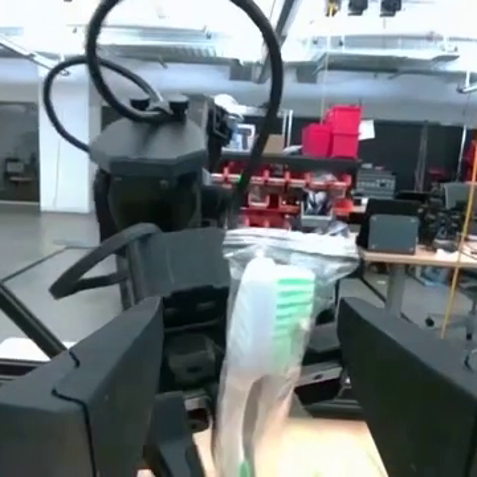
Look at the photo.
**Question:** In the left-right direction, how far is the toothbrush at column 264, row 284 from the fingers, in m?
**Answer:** Right 0.008 m.

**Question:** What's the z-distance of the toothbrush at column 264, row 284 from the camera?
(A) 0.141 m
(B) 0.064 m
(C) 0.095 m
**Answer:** A

